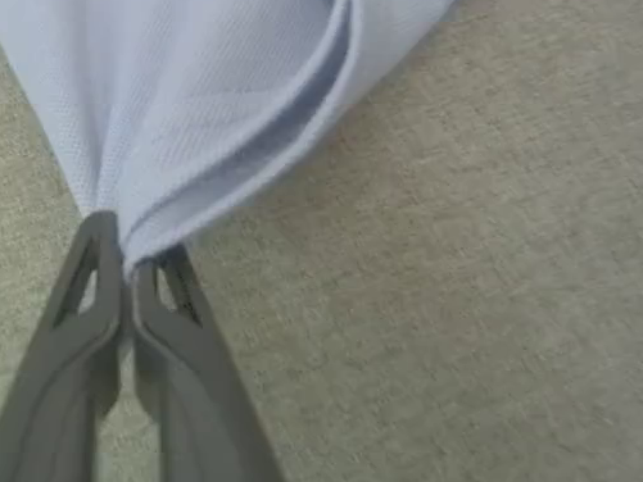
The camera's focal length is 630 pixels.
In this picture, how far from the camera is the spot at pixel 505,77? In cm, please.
Close to 18.0 centimeters.
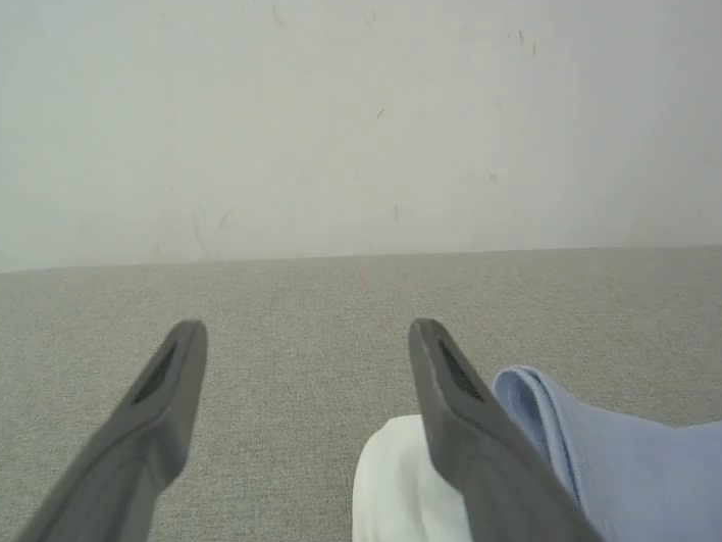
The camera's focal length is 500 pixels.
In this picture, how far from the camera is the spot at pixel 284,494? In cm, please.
Close to 23.8 centimeters.
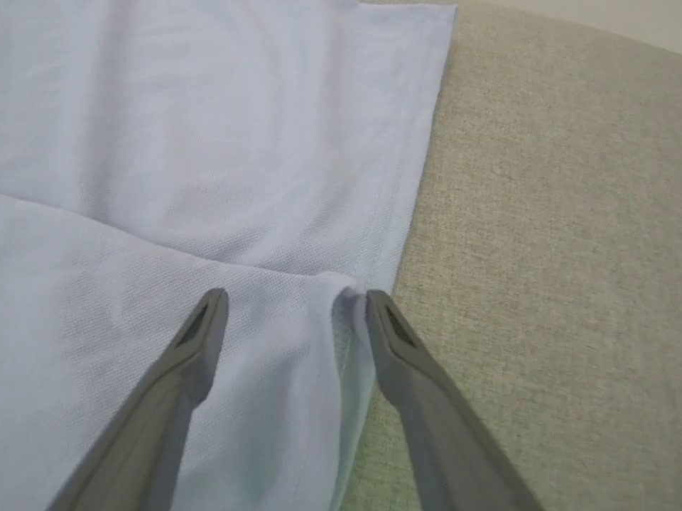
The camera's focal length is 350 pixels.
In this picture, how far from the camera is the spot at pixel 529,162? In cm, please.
Close to 18.6 centimeters.
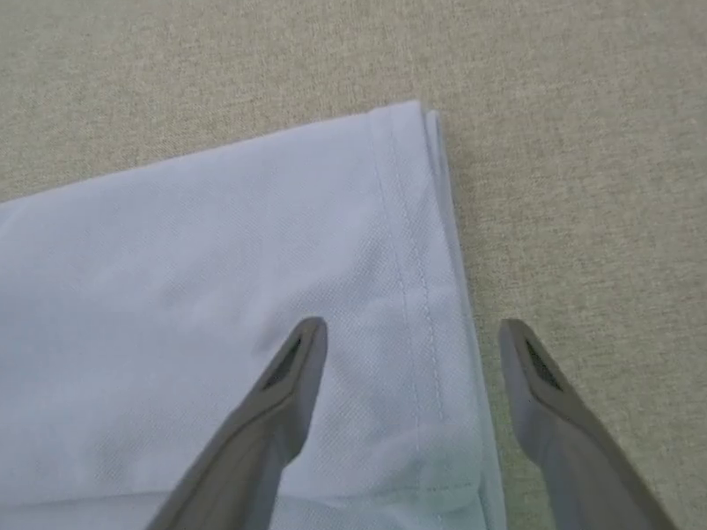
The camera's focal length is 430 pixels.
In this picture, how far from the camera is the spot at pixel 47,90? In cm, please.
Close to 22.2 centimeters.
